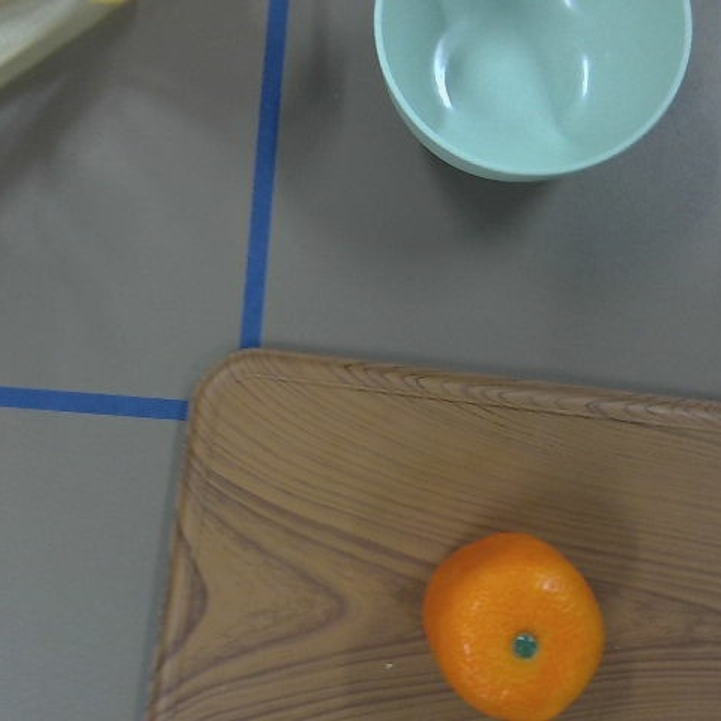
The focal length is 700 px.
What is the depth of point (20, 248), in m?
0.350
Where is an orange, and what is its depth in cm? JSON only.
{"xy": [514, 625], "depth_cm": 27.9}
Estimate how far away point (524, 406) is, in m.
0.326
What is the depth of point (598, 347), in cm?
34.1
